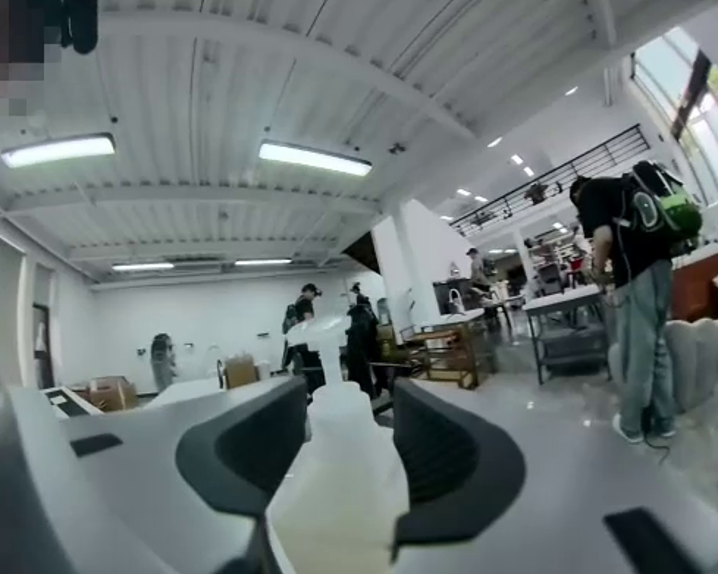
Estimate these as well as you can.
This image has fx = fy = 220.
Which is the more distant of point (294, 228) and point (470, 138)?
point (294, 228)

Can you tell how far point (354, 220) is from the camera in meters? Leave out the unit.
4.22

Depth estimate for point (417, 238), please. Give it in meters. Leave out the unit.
3.55

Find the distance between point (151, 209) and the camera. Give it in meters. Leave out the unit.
2.24

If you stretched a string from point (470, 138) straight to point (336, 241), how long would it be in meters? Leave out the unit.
3.50

